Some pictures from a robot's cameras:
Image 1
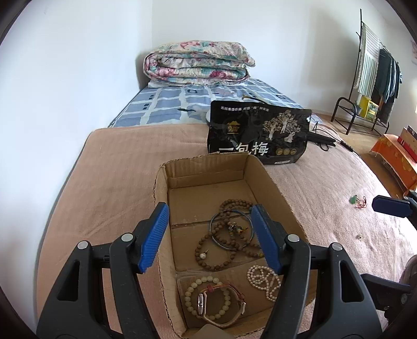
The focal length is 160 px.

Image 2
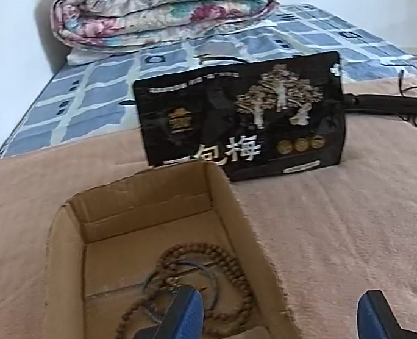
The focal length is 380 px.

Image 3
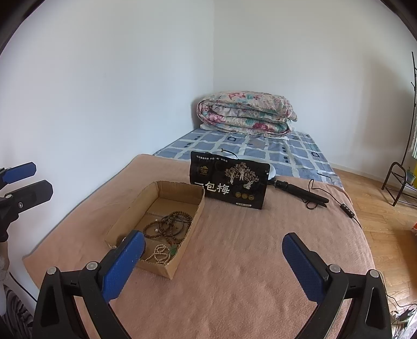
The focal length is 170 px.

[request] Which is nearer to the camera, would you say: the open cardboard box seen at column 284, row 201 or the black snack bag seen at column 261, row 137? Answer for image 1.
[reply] The open cardboard box.
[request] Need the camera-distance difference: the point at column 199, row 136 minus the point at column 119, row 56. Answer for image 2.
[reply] -0.709 m.
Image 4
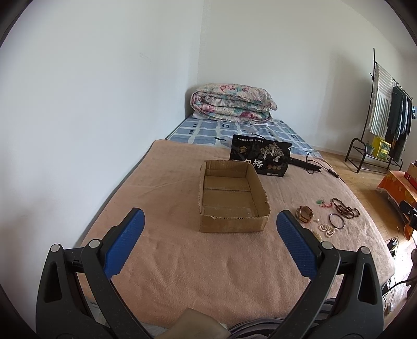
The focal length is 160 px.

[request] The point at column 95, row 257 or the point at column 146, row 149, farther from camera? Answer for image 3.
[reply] The point at column 146, row 149.
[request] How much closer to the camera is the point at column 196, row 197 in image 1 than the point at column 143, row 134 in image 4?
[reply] 0.363 m.
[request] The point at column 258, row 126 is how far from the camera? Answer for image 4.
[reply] 1.315 m.
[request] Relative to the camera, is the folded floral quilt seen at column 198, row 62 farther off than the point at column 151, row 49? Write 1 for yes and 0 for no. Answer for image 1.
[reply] 0
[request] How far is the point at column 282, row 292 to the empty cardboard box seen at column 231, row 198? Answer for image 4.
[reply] 0.312 m.
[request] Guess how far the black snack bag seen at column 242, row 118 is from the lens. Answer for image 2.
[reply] 0.423 m.
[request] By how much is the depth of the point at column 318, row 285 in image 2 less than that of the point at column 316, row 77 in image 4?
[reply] 1.107 m.
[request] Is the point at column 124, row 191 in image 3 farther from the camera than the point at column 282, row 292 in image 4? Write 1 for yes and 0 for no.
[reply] 1
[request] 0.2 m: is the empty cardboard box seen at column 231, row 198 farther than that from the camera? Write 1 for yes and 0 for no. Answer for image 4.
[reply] 1
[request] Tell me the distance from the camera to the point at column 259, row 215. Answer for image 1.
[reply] 0.101 m.
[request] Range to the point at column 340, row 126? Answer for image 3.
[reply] 1.278 m.
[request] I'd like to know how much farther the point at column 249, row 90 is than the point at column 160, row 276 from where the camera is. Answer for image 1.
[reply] 0.791 m.
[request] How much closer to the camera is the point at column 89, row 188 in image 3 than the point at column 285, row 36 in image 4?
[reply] 0.705 m.
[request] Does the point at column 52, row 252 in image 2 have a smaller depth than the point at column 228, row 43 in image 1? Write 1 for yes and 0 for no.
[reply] 1
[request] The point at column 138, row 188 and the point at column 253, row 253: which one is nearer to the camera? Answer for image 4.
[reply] The point at column 253, row 253.
